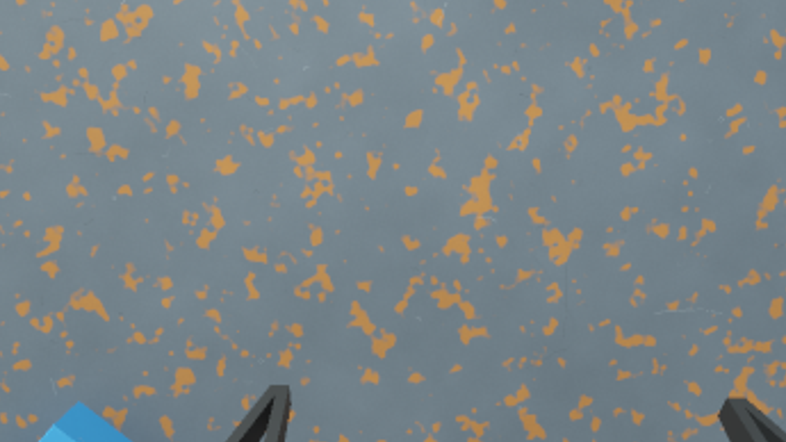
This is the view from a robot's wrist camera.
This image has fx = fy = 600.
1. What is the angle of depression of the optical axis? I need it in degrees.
~81°
